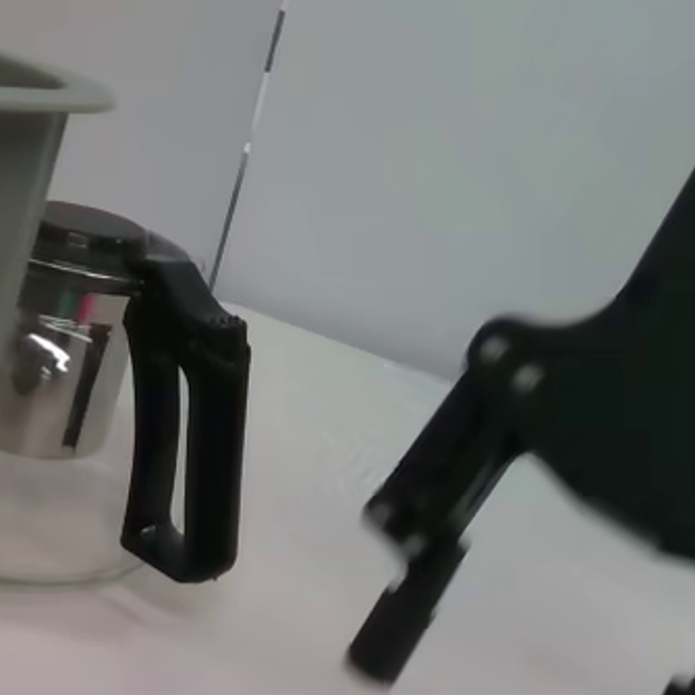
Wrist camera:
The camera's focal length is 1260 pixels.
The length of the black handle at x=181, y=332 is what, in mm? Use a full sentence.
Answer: From one end to the other, the black handle at x=181, y=332 is roughly 110 mm.
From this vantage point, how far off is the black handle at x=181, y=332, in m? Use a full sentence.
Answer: Seen from the camera, the black handle at x=181, y=332 lies at a depth of 0.431 m.
